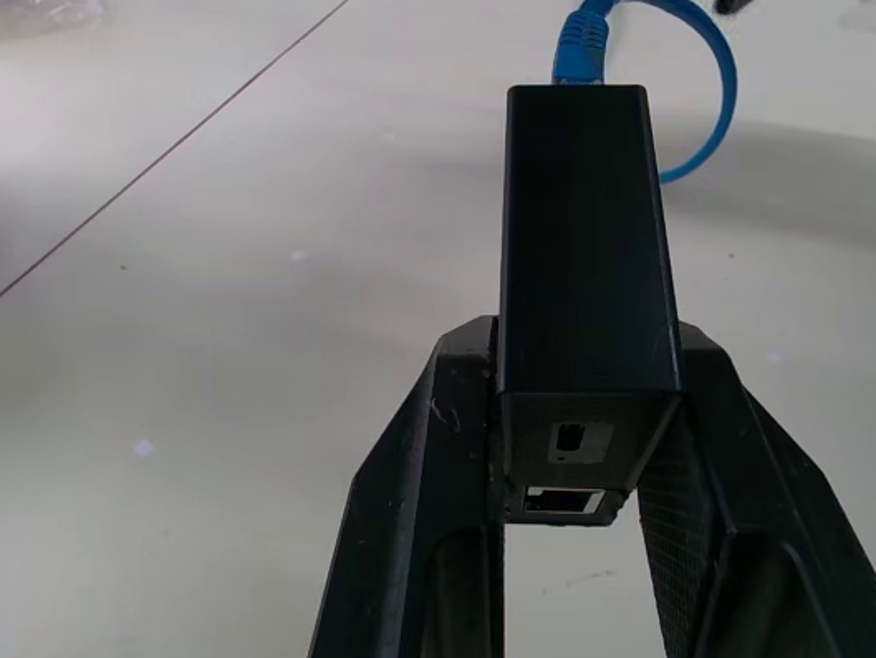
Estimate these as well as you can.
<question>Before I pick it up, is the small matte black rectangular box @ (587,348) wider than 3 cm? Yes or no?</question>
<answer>no</answer>
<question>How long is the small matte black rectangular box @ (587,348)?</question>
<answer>6.2 cm</answer>
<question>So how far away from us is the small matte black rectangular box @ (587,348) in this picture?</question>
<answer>6.7 cm</answer>
